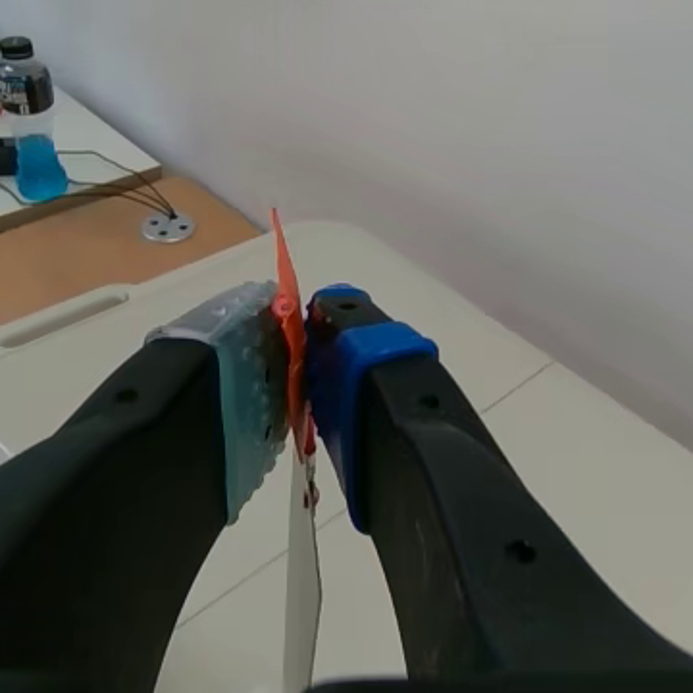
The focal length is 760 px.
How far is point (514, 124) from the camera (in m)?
0.703
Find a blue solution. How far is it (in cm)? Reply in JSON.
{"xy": [39, 170], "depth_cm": 105.7}
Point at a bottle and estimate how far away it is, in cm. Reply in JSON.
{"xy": [22, 77], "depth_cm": 95.7}
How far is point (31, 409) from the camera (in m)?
0.507
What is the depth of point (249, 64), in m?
0.955
